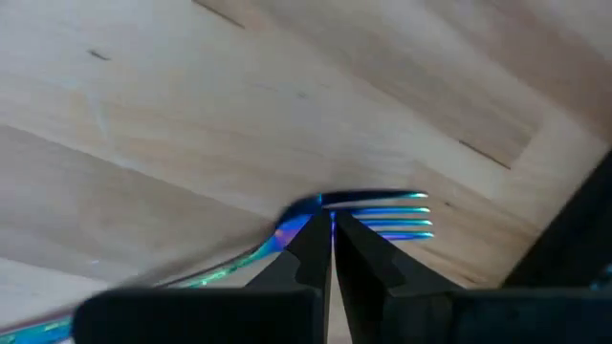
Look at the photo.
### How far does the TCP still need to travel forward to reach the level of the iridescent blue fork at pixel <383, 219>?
Close to 16 millimeters.

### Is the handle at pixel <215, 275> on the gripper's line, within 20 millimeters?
no

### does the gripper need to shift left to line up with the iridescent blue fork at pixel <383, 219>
no

